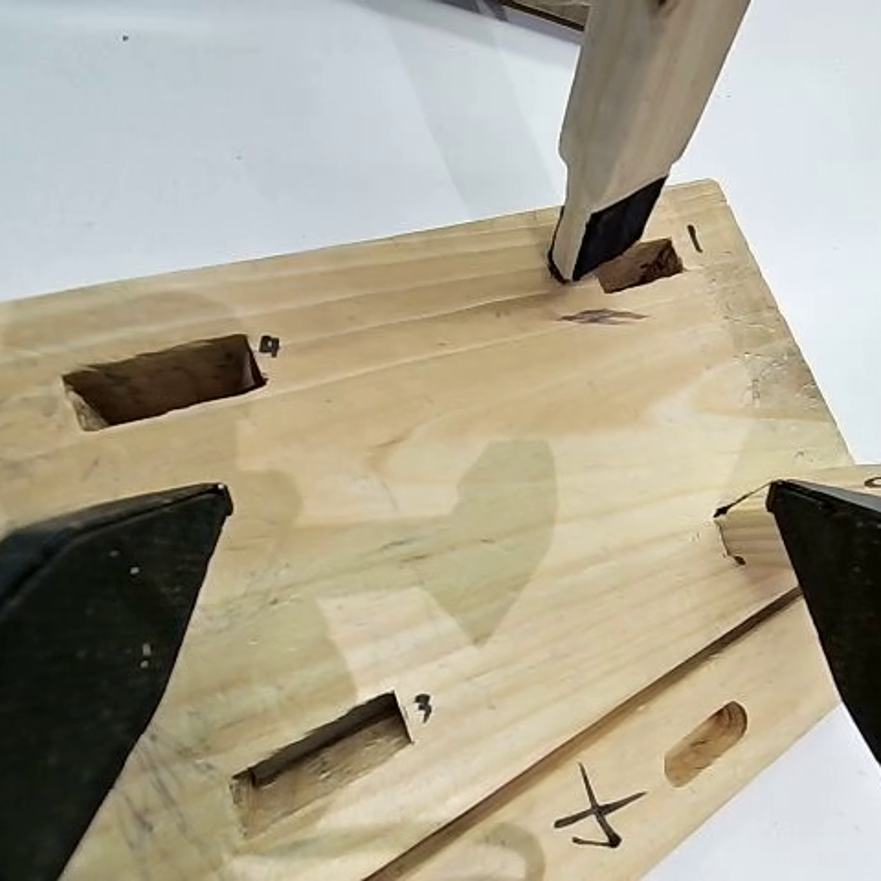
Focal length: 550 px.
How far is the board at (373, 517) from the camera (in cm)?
13.3
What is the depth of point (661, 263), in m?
0.197
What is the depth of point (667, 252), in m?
0.195
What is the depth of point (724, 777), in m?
0.150
